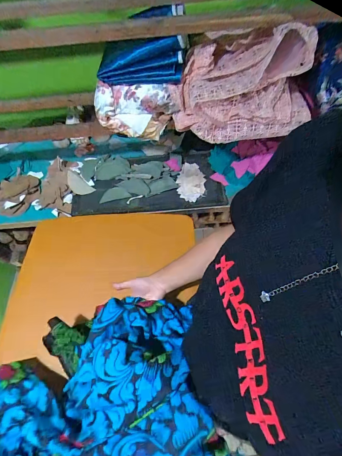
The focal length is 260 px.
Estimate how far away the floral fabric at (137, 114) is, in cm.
67.2
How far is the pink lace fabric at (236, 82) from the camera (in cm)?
60.8
